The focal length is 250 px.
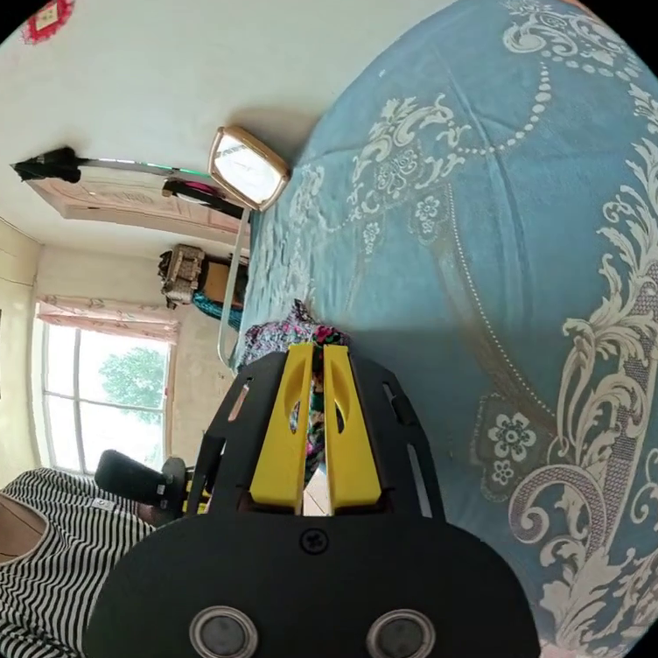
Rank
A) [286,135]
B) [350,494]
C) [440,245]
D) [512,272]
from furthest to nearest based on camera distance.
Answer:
1. [286,135]
2. [440,245]
3. [512,272]
4. [350,494]

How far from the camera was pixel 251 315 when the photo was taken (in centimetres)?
127.1

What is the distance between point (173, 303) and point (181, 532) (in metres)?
3.708

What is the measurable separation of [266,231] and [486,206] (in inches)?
48.81

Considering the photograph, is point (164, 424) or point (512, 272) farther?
point (164, 424)

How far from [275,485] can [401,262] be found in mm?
393

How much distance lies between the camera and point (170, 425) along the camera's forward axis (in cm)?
342.6

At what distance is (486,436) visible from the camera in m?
0.213

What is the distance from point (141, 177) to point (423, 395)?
7.039ft

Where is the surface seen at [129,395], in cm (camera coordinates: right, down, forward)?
(-334.7, 105.0, 319.4)

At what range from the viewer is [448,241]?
0.315m

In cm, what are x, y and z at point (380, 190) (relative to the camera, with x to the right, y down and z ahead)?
(10.9, -29.2, 47.3)

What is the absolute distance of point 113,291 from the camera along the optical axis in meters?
2.891

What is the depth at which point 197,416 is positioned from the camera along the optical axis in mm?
3651

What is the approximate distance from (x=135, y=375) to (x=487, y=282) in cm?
457.9

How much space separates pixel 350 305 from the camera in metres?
0.509

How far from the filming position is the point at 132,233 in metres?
2.249

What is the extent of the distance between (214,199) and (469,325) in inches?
70.88

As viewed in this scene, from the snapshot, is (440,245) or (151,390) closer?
(440,245)

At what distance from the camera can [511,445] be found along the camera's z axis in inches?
7.27

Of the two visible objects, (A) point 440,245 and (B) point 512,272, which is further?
(A) point 440,245

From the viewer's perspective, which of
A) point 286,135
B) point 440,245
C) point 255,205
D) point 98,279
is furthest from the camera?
point 98,279

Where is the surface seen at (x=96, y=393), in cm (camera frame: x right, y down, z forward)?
(-388.2, 97.2, 286.9)
